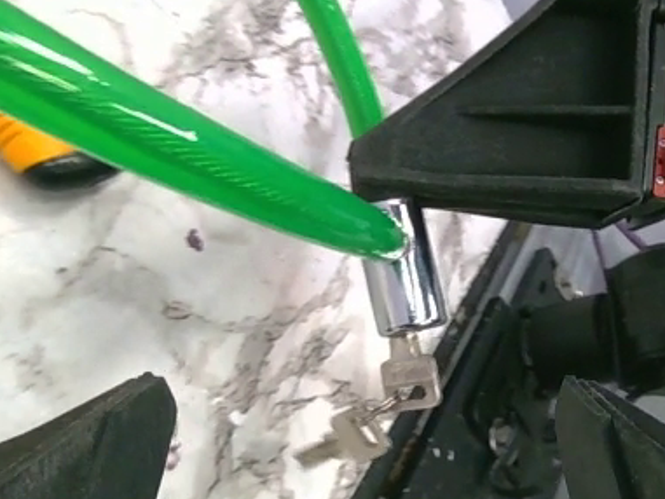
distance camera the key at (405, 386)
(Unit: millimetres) 201 millimetres
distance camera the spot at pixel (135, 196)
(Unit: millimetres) 281 millimetres
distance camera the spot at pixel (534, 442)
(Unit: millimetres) 445 millimetres
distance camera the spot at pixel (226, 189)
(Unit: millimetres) 131 millimetres
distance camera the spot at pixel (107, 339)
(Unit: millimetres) 254 millimetres
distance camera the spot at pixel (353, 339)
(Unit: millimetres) 353 millimetres
